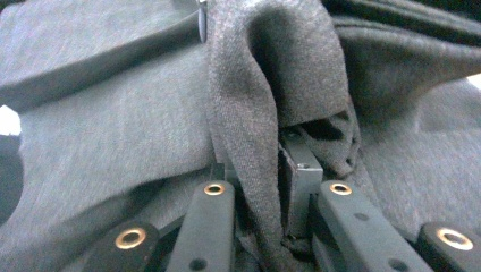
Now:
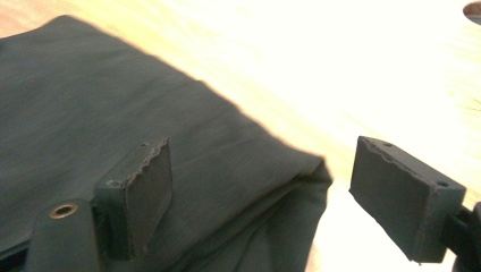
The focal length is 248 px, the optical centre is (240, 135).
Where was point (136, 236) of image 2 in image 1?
on the gripper
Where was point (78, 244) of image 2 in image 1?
on the gripper
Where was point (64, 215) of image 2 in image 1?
on the gripper
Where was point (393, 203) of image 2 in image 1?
on the gripper
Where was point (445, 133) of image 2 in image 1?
out of view
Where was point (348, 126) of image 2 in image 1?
out of view
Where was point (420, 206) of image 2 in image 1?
on the gripper
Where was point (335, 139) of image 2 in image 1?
out of view
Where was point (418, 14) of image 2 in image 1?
out of view
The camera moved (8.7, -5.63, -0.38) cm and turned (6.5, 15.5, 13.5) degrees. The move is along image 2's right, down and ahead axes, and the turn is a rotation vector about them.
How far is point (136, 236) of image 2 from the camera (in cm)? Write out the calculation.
In image 1: it moves with the camera, so can't triangulate
Depth by eye ~ 6.7 cm
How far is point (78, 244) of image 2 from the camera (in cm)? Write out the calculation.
In image 1: it moves with the camera, so can't triangulate
Depth by eye ~ 4.8 cm
